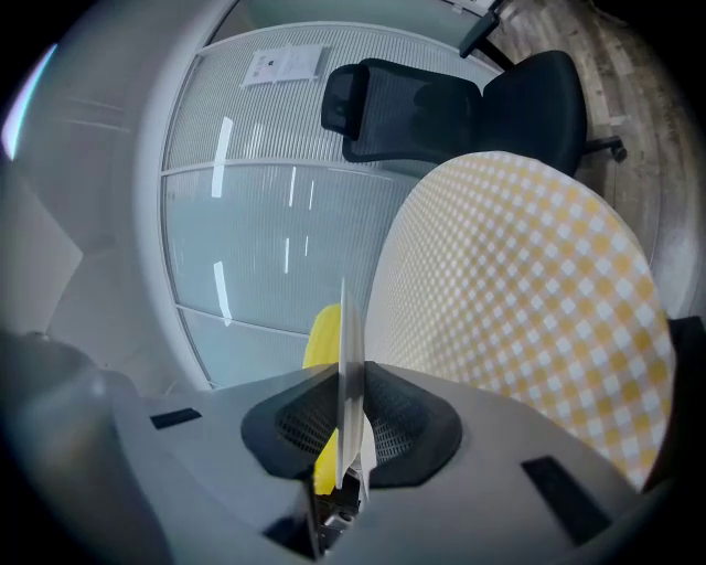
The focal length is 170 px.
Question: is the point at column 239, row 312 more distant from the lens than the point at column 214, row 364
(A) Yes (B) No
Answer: (B)

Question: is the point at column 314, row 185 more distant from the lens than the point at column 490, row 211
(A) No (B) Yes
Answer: (B)

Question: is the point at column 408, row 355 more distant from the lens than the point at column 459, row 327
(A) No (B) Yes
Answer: (B)

